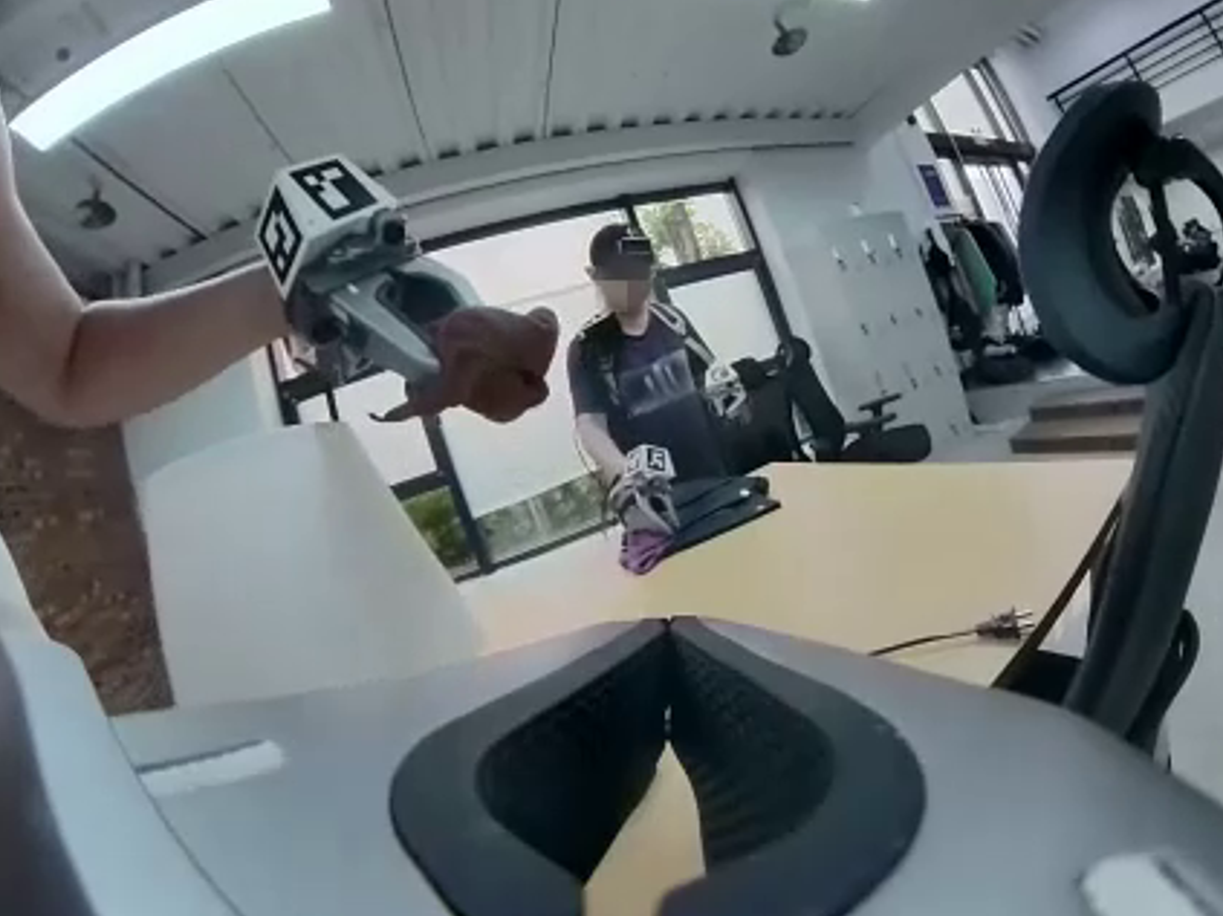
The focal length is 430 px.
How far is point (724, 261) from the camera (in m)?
3.319
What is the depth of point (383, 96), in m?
1.674
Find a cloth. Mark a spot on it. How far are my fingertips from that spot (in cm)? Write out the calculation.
Where the fingertips would meet: pixel (640, 606), depth ≈ 10.7 cm
Cloth: pixel (492, 351), depth ≈ 25.7 cm
Ahead = object depth - fingertip depth = 25.7 - 10.7 = 15.0 cm
Right of the fingertips ≈ -10.1 cm
Down from the fingertips ≈ -8.4 cm
Distance = √(ahead² + right² + down²) = √(15.0² + (-10.1)² + (-8.4)²) = 19.9 cm
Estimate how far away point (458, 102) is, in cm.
195.4
